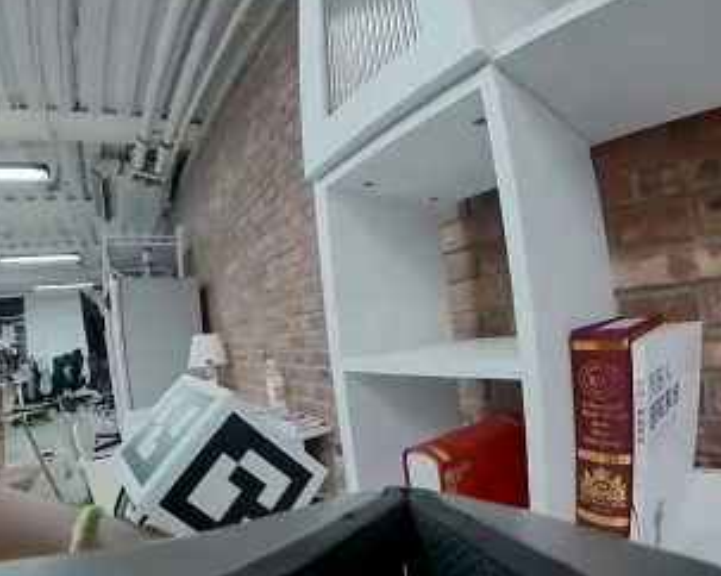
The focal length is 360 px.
viewer distance to point <643, 353>: 21 centimetres.
viewer distance to point <205, 446>: 15 centimetres.
viewer distance to point <422, 327>: 54 centimetres.
viewer distance to point <377, 384>: 48 centimetres.
viewer distance to point <132, 205>: 341 centimetres.
viewer distance to point <691, 227>: 35 centimetres.
distance from point <691, 227> to point <422, 327>: 41 centimetres.
